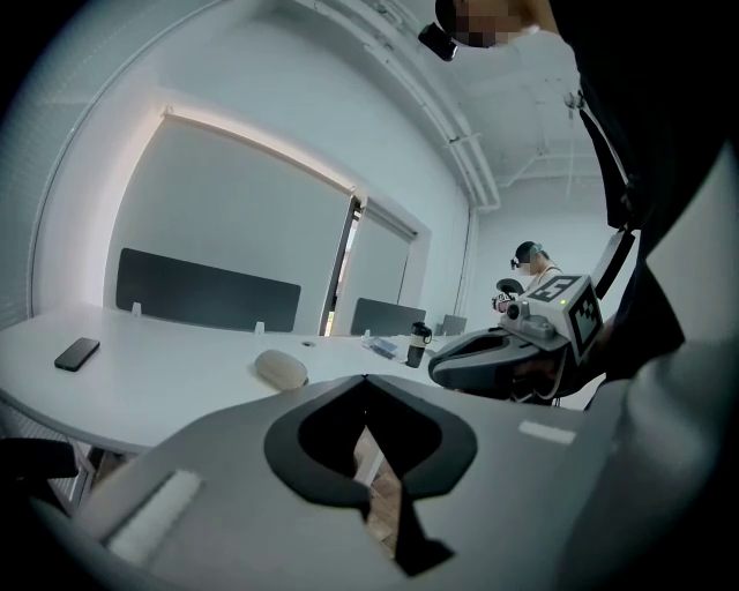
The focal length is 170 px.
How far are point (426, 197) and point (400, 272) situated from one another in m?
0.826

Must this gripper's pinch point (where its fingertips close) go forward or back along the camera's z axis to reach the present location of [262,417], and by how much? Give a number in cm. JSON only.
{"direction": "back", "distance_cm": 5.6}

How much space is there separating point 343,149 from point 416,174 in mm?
841

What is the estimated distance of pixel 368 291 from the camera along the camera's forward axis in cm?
144.5

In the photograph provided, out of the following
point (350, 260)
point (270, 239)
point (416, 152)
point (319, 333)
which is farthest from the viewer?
point (416, 152)

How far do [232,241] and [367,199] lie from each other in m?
1.015

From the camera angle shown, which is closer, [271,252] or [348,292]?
[271,252]

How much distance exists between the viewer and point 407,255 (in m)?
1.757

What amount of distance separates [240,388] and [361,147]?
57.81 inches

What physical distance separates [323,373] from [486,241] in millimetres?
3087

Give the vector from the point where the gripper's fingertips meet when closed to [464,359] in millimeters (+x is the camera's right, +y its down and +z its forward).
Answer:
(83, 10, 35)

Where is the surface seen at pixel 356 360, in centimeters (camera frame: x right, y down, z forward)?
(-4.6, 29.0, 70.7)

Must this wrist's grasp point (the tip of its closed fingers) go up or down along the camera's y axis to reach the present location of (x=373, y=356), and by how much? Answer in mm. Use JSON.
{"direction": "down", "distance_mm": 254}

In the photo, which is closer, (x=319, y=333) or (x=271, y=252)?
(x=271, y=252)

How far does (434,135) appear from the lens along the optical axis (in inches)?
60.50

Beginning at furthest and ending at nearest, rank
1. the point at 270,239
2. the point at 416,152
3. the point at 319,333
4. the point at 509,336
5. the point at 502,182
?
the point at 502,182 → the point at 416,152 → the point at 319,333 → the point at 270,239 → the point at 509,336

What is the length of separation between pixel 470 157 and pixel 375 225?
5.746 feet

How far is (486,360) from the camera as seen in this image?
0.133 meters

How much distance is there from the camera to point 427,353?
1040 millimetres

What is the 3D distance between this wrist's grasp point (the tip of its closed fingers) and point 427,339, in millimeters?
733

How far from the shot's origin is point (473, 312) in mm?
2460

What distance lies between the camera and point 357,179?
108.4 cm

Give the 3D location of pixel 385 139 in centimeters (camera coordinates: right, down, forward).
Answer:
(15.0, -127.2, 116.7)

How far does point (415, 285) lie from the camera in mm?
1674

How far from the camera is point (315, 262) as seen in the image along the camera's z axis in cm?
106.9

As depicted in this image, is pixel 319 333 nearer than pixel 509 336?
No

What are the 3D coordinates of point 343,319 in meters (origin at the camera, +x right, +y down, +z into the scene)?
(-0.178, 0.204, 1.302)
